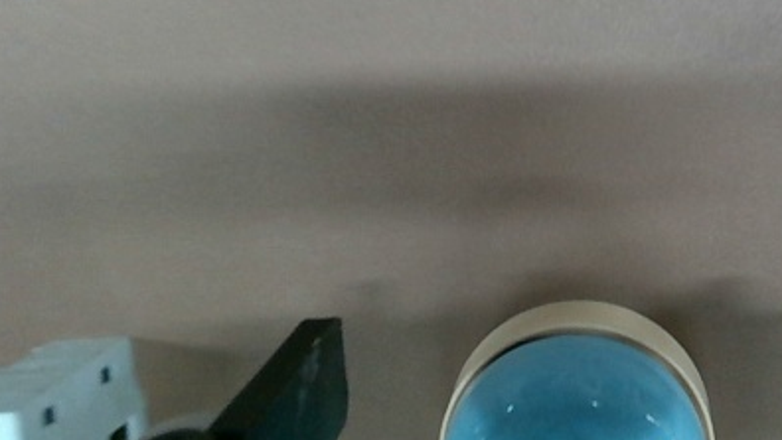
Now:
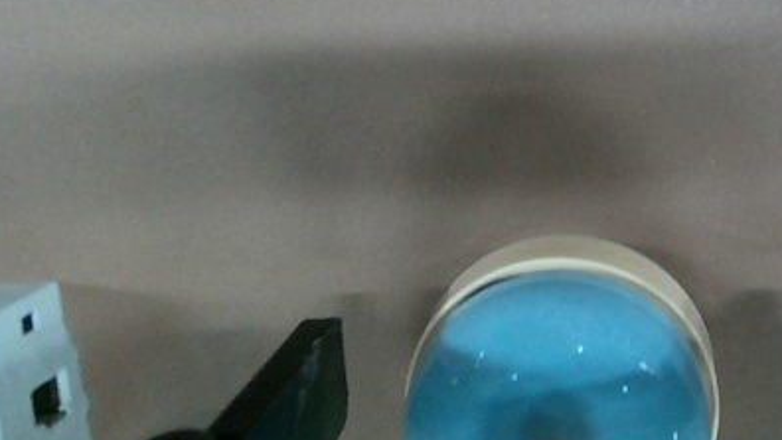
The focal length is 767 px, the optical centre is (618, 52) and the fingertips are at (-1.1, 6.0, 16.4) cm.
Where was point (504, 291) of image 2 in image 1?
[531, 353]
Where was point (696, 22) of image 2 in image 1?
[699, 114]
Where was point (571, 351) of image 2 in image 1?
[589, 407]
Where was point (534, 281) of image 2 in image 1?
[557, 345]
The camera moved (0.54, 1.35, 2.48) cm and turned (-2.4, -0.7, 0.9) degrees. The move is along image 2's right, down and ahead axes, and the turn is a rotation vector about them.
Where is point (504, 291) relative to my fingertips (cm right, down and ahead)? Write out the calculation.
In image 1: (531, 353)
Lens distortion: small
Corrected for the turn = (531, 353) rotated by (2.4, 0.7, -0.9) degrees = (546, 317)
Parallax in x = 546 - 504 = 42 px
Pixels from centre = 546 - 618 = -72 px
Depth = (focal length * move right - pixels from centre * move ahead) / parallax = (767 * 0.54 - (-72) * 2.48) / 42 = (414.18 - (-178.56)) / 42 = 592.74 / 42 = 14.1 cm
Right of the camera = (x - centre x) * depth / focal length = (504 - 618) * 14.1 / 767 = -2.1 cm
Down from the camera = (y - centre y) * depth / focal length = (291 - 52) * 14.1 / 767 = 4.4 cm
Offset = (right, down, depth) - fingertips = (-2.1, 4.4, 14.1) - (-1.1, 6.0, 16.4) = (-1.0, -1.6, -2.3) cm
Between the fingers? no
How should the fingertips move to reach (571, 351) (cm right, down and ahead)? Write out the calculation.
In image 1: (589, 407)
Lens distortion: small
Corrected for the turn = (589, 407) rotated by (2.4, 0.7, -0.9) degrees = (604, 369)
Parallax in x = 604 - 571 = 33 px
Pixels from centre = 604 - 618 = -14 px
Depth = (focal length * move right - pixels from centre * move ahead) / parallax = (767 * 0.54 - (-14) * 2.48) / 33 = (414.18 - (-34.72)) / 33 = 448.9 / 33 = 13.6 cm
Right of the camera = (x - centre x) * depth / focal length = (571 - 618) * 13.6 / 767 = -0.8 cm
Down from the camera = (y - centre y) * depth / focal length = (351 - 52) * 13.6 / 767 = 5.3 cm
Offset = (right, down, depth) - fingertips = (-0.8, 5.3, 13.6) - (-1.1, 6.0, 16.4) = (0.3, -0.7, -2.8) cm
Between the fingers? maybe
